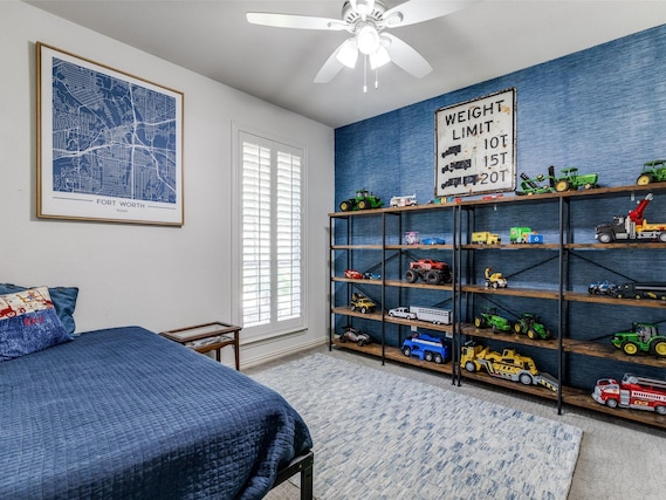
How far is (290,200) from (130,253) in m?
1.72

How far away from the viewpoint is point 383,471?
1787 mm

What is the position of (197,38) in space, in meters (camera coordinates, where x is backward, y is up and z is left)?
(-2.53, 1.60, 1.02)

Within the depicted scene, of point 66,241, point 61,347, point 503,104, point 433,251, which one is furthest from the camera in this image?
point 433,251

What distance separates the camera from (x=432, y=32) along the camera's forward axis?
2.36m

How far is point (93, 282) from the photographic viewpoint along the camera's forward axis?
2502mm

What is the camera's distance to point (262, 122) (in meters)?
3.59

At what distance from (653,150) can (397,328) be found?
2.69 metres

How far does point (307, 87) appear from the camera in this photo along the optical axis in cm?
325

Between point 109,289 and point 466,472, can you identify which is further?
point 109,289

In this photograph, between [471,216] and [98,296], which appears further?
[471,216]

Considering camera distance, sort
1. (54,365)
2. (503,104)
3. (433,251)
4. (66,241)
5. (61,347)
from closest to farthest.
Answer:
(54,365) → (61,347) → (66,241) → (503,104) → (433,251)

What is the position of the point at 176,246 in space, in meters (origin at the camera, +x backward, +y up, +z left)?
(-2.96, 0.03, 1.37)

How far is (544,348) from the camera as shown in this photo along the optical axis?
2.70m

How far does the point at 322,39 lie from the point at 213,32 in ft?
2.61

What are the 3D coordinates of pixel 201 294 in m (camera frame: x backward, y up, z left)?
(-3.13, -0.41, 1.21)

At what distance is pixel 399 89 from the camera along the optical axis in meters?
3.26

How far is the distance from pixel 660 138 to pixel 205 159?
3.64 meters

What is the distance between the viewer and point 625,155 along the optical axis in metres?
2.40

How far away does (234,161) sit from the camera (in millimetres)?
3332

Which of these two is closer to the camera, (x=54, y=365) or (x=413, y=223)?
(x=54, y=365)

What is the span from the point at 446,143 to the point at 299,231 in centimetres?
190

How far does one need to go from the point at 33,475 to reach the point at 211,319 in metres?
2.38
